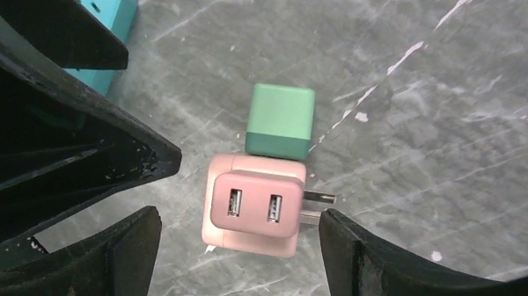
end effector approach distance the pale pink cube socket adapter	0.3 inches
